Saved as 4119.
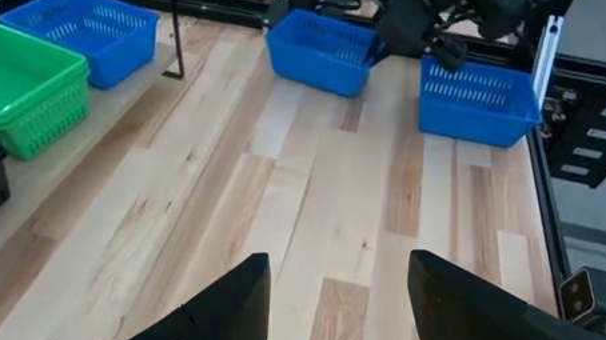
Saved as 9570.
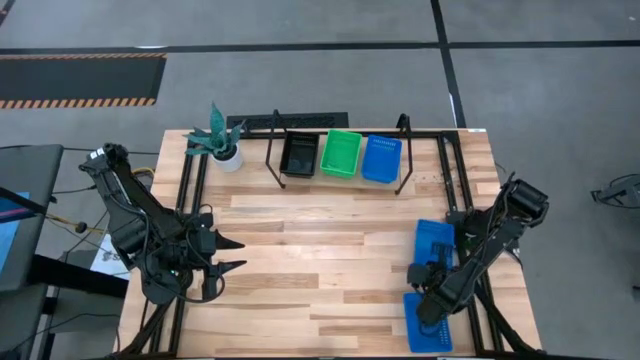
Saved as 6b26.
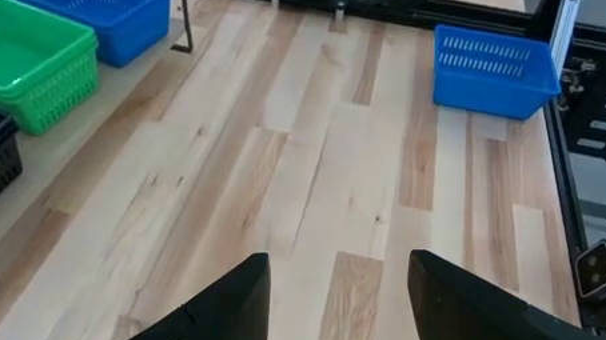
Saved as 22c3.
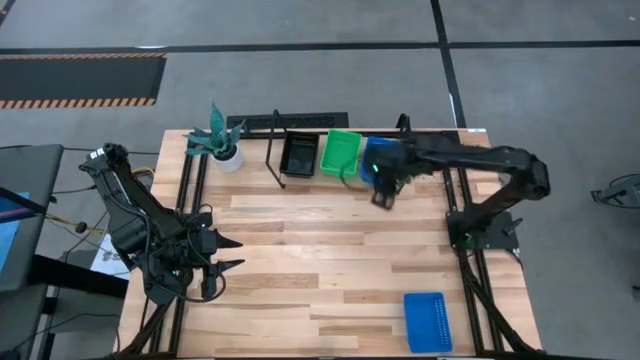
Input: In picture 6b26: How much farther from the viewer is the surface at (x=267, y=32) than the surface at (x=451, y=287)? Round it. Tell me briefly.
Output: Around 59 cm deeper.
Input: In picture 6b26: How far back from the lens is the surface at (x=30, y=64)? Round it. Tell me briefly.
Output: It's about 49 cm away.
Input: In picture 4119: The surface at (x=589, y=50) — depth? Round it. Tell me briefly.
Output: 264 cm or so.
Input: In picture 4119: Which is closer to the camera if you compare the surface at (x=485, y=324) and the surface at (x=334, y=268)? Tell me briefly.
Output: I'd say the surface at (x=485, y=324).
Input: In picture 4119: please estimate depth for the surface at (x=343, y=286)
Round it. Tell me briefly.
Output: Approximately 42 cm.
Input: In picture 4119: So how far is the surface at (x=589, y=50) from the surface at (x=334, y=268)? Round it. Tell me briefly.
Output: Straight line: 289 cm.
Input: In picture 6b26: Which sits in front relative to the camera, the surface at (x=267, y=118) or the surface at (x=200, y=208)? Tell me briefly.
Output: The surface at (x=200, y=208), by the look of it.
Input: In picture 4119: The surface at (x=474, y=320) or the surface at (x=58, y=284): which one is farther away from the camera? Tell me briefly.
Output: Probably the surface at (x=58, y=284).
